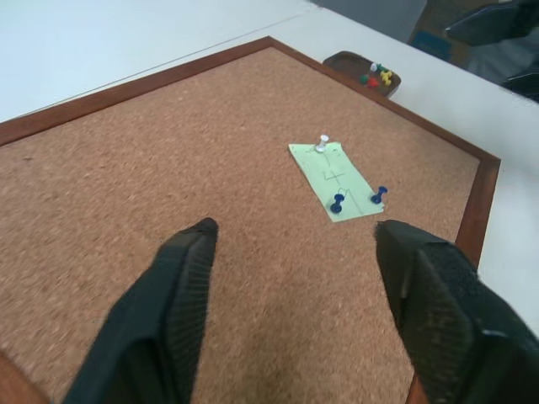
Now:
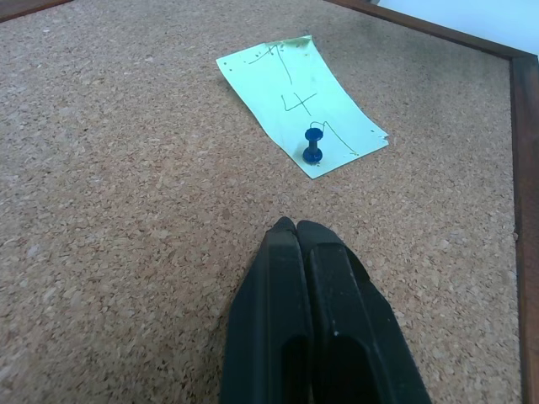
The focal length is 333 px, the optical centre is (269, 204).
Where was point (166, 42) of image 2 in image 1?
[252, 116]
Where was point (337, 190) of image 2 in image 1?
[347, 231]
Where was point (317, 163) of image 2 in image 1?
[338, 214]
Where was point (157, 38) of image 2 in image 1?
[246, 112]
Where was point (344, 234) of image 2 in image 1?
[347, 256]
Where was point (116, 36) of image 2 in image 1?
[221, 108]
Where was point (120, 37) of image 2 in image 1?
[223, 109]
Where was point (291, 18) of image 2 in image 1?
[333, 106]
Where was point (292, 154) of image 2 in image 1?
[324, 205]
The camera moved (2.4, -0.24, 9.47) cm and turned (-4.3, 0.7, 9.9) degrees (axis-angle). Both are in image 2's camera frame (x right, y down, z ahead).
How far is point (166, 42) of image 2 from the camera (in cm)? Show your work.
In image 1: (252, 116)
Lens distortion: small
With the camera's turn undone = (252, 116) rotated by (4.3, -0.7, -9.9) degrees = (230, 93)
Shift in x = 230 - 166 = 64 px
Pixels from centre = 230 - 269 = -39 px
Depth = (focal length × move right - pixels from centre × move ahead) / shift = (333 × 2.4 - (-39) × 9.47) / 64 = (799.2 - (-369.33)) / 64 = 1168.53 / 64 = 18.3 cm
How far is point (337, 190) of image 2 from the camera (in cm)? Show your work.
In image 1: (347, 231)
Lens distortion: small
With the camera's turn undone = (347, 231) rotated by (4.3, -0.7, -9.9) degrees = (344, 193)
Shift in x = 344 - 337 = 7 px, too small to triangulate
Depth by eye ≈ 12.6 cm
